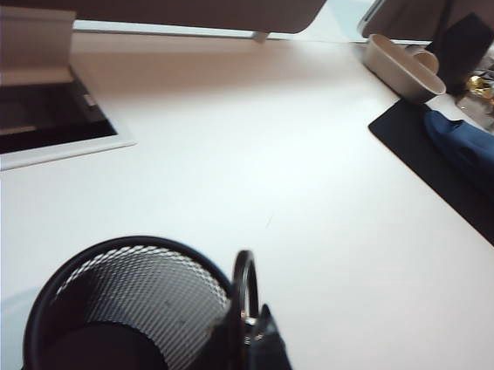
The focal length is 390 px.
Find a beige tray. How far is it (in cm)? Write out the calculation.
Pixel: (403, 66)
Edge pixels: (363, 49), (445, 90)
Size in the image = sqrt((445 - 363)^2 + (90 - 49)^2) = 92 px
True size ≈ 19.2 cm
Distance from the camera = focal length * true size / size in the image = 390 * 19.2 / 92 = 81.4 cm
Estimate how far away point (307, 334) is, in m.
0.322
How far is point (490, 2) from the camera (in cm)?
125.4
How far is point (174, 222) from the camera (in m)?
0.325
